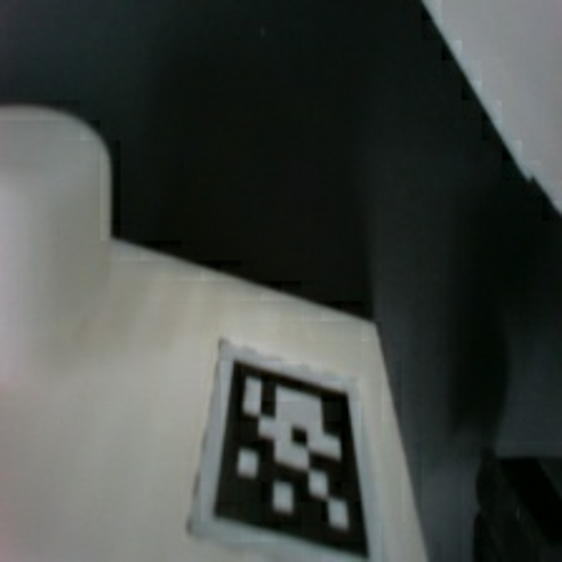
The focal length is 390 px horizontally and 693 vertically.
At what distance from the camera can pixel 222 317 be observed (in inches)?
2.91

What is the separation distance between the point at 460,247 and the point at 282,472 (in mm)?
47

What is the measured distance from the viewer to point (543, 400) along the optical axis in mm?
88

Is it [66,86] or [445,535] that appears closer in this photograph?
[66,86]

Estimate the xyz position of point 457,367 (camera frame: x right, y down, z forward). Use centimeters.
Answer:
(3.7, 1.1, 8.6)

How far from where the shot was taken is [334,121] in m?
0.074

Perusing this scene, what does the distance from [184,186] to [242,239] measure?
13 millimetres

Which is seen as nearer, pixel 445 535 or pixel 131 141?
pixel 131 141

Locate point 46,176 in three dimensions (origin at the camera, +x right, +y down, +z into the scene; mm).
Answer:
(-29, -7, 48)

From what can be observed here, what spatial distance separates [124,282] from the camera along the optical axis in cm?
7.2

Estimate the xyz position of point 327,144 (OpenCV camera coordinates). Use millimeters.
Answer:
(8, -14, 75)

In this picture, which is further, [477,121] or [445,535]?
[445,535]

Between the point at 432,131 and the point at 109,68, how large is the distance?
0.197 feet

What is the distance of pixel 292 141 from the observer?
75 millimetres

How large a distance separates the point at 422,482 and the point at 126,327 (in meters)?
0.069

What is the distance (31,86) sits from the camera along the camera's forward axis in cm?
7.3

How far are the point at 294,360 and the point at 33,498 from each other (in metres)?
0.041

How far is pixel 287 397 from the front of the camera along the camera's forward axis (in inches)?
2.58

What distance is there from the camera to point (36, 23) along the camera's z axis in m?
0.071

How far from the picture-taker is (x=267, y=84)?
73mm

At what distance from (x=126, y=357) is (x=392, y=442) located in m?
0.043
